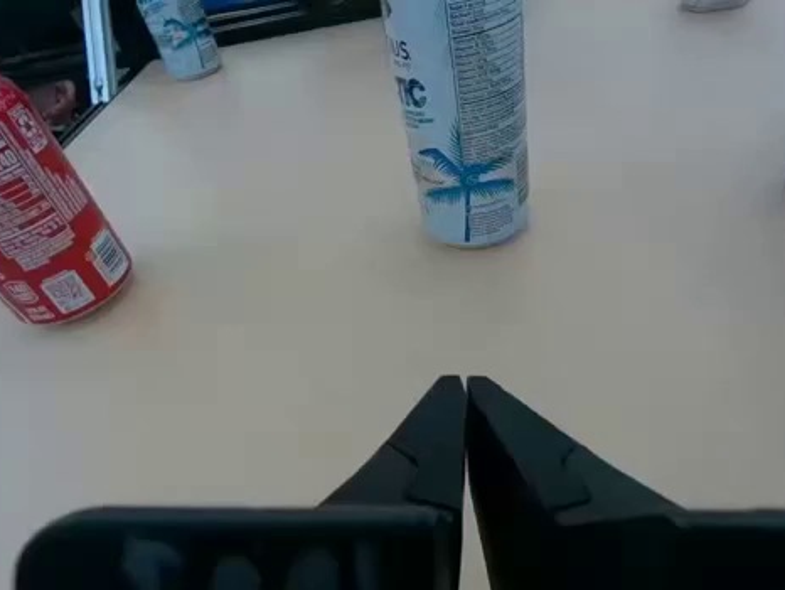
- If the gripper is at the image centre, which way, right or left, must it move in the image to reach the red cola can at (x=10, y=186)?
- left
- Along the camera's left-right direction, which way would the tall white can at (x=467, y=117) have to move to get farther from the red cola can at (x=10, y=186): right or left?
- right
